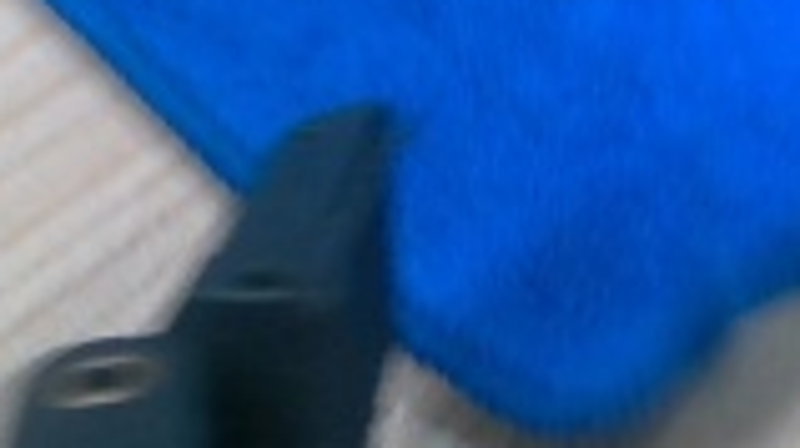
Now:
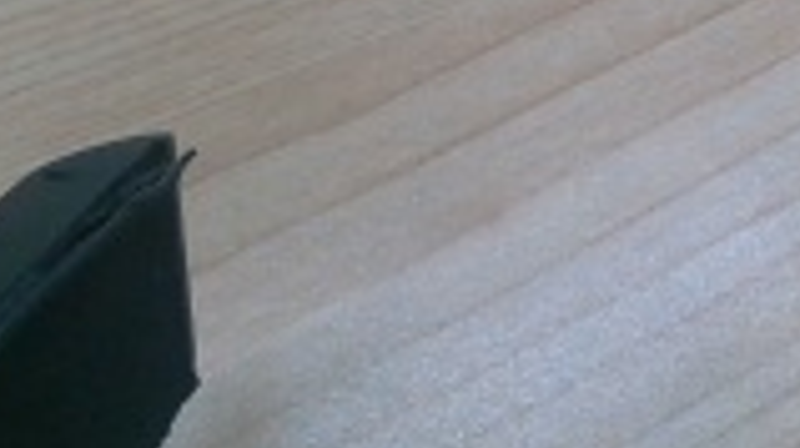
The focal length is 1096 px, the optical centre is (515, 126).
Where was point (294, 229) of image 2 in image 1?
out of view
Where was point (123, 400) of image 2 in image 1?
on the gripper
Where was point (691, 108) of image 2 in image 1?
out of view
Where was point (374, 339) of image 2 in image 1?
out of view
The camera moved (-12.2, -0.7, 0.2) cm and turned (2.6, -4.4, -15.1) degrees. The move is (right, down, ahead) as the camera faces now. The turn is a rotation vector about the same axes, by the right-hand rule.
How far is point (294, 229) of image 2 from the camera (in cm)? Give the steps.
Same point in image 1: out of view, so can't triangulate
Depth by eye ≈ 13.2 cm
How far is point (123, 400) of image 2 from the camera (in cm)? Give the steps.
Same point in image 1: it moves with the camera, so can't triangulate
Depth by eye ≈ 8.3 cm
